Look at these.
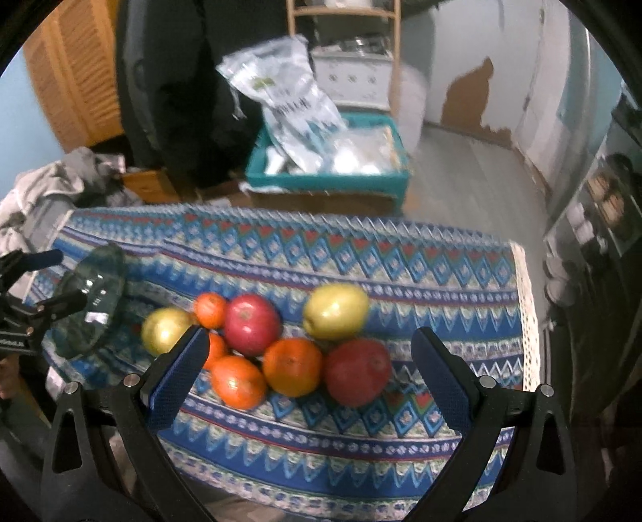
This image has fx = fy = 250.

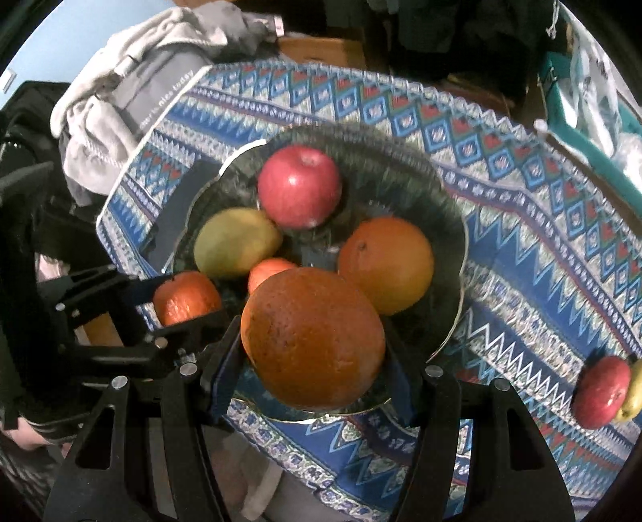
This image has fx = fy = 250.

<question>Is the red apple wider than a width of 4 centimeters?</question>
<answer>yep</answer>
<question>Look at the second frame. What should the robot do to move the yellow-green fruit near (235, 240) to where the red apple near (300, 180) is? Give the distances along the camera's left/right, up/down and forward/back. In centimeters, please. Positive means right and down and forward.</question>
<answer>[5.3, -4.3, -1.6]</answer>
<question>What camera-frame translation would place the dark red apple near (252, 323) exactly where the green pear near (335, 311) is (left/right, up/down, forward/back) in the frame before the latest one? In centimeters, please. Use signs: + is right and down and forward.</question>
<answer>[9.0, -1.5, -0.1]</answer>
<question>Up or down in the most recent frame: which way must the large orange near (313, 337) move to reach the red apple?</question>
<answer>up</answer>
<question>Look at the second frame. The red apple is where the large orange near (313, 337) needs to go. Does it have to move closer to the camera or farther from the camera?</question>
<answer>farther</answer>
